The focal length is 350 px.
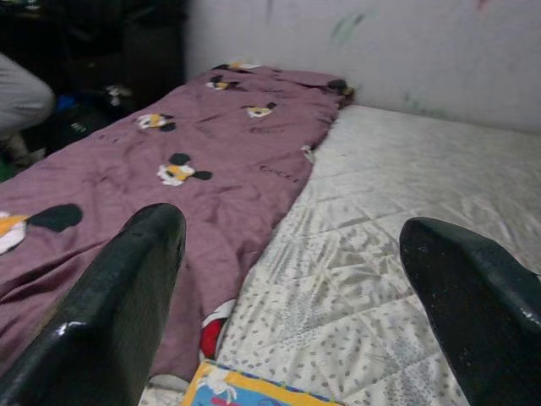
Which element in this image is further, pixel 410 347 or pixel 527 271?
pixel 410 347

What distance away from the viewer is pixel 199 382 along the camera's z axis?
0.407 meters

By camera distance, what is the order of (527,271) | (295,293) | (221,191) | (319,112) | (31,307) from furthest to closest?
(319,112)
(221,191)
(295,293)
(31,307)
(527,271)

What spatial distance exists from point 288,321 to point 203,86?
1041 mm

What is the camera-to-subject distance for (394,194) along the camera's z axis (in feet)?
2.628

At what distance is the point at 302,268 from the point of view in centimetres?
58.5

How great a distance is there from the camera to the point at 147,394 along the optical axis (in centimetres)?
40.3

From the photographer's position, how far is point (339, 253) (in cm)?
62.3

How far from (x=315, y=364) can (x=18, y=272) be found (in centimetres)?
39.5

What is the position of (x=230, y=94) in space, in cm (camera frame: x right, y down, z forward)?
(-15.3, -39.0, 124.0)

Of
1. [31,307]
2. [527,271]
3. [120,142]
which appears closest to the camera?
[527,271]

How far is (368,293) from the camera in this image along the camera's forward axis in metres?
0.547

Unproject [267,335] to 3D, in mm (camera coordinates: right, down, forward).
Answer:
(-7, 183, 474)

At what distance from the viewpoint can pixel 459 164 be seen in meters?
0.958

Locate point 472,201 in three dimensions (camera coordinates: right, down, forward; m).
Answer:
(0.466, -0.002, 0.799)

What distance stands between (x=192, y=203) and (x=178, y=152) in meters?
0.237

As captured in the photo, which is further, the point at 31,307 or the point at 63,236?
the point at 63,236

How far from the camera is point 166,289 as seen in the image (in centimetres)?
8.7

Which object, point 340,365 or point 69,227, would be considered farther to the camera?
point 69,227

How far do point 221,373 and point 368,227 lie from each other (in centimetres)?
40.6

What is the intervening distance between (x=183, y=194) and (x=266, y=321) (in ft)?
1.101

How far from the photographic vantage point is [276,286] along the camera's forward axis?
1.801 feet

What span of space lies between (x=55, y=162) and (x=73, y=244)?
13.20 inches
